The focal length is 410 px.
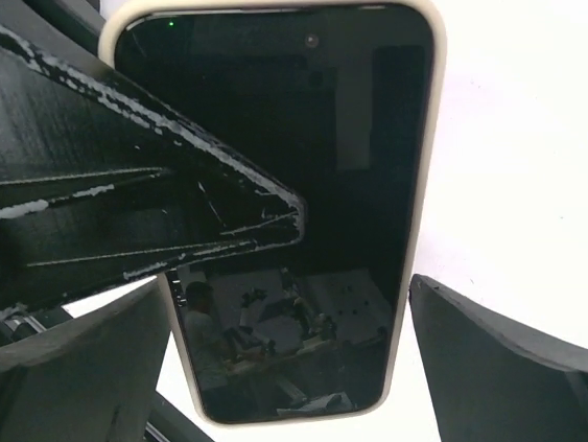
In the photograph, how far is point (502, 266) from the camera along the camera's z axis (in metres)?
0.301

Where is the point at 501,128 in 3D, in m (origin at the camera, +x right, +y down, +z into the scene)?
(0.162, -0.072, 0.317)

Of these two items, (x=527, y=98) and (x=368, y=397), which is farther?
(x=527, y=98)

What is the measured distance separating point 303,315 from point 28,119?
8.7 centimetres

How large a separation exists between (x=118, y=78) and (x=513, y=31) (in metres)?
0.348

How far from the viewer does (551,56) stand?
0.317m

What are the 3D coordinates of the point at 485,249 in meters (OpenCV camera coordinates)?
(0.145, 0.021, 0.306)

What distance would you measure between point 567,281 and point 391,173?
26.0cm

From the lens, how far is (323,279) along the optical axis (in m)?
0.120

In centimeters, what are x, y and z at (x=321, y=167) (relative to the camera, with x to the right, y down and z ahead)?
(0.7, -1.3, 10.2)

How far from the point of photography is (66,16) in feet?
0.265

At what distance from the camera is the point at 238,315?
0.407ft

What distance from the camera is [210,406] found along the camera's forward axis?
14.4cm

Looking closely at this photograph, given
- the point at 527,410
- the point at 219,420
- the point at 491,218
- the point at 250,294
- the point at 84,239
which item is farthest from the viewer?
the point at 491,218

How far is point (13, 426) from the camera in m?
0.064

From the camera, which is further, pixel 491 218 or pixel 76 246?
pixel 491 218

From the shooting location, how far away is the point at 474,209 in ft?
1.023

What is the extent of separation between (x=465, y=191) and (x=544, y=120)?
80mm

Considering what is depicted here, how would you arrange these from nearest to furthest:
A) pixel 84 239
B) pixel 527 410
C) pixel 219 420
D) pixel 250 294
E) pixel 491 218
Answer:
1. pixel 527 410
2. pixel 84 239
3. pixel 250 294
4. pixel 219 420
5. pixel 491 218

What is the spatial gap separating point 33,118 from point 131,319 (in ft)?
0.191

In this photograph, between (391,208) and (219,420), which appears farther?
(219,420)

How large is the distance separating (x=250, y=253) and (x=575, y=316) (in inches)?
11.04

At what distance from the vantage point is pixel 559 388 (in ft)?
0.208
